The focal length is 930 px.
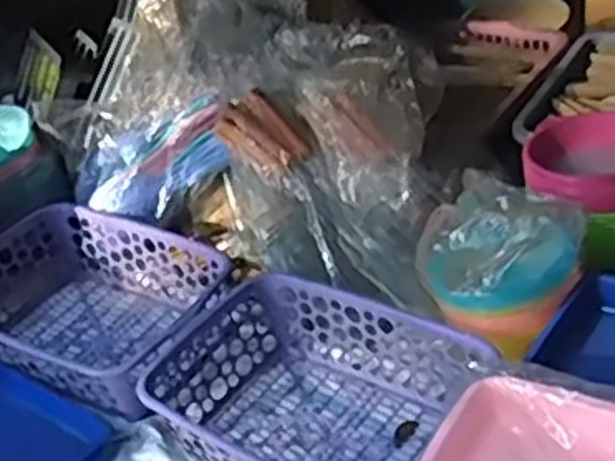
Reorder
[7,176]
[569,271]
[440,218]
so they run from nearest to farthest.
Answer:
[569,271], [440,218], [7,176]

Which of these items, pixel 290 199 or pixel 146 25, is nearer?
pixel 290 199

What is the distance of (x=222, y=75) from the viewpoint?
1.627m

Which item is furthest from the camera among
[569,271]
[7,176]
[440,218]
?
[7,176]

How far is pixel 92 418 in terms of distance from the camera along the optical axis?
1.406m

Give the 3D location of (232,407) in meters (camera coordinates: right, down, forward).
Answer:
(-0.113, 0.267, 1.401)

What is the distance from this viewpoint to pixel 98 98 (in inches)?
70.48

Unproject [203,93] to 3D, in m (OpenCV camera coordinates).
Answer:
(-0.179, -0.233, 1.609)

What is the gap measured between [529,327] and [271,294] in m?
0.407

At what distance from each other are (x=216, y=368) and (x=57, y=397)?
0.842ft

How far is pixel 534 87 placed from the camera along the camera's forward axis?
176.7cm

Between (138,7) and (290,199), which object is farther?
(138,7)

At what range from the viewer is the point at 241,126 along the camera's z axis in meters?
1.516

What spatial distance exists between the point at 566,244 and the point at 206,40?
75.2cm

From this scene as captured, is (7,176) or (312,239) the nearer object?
(312,239)

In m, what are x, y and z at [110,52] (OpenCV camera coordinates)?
(-0.381, -0.343, 1.823)

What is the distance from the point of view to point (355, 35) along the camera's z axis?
1490 mm

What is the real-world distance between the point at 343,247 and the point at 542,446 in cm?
52.9

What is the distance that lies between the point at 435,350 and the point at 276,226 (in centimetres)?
34.2

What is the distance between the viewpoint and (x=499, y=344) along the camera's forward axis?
127.1cm

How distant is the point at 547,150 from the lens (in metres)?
1.495

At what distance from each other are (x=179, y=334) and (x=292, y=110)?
16.32 inches

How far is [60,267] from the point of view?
168.1 cm
